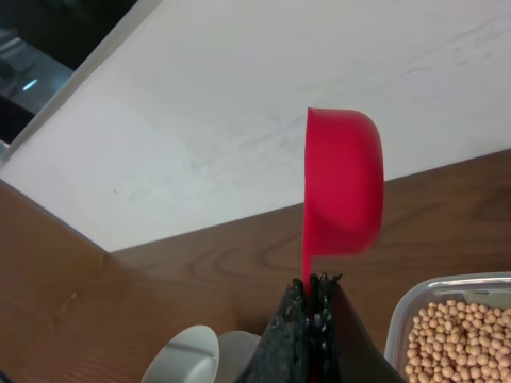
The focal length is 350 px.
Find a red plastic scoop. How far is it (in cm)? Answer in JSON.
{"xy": [343, 150], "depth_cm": 9.8}
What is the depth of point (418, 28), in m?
0.355
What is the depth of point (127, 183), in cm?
73.3
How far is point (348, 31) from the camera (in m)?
0.378
